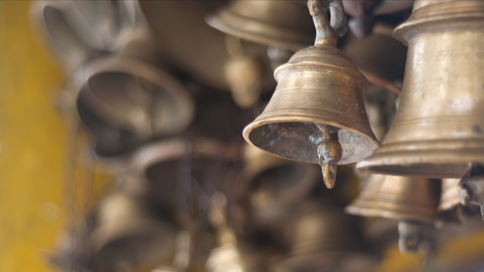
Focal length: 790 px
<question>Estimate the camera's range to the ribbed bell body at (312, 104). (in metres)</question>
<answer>around 0.561 metres</answer>
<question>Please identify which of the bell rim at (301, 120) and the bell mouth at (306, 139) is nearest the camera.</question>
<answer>the bell rim</answer>
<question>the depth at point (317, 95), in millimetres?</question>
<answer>around 571 millimetres</answer>
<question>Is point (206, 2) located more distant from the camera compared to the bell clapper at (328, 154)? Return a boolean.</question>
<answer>true</answer>
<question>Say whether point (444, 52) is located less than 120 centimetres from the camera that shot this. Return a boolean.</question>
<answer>true</answer>
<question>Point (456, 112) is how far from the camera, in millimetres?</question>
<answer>around 547 millimetres</answer>
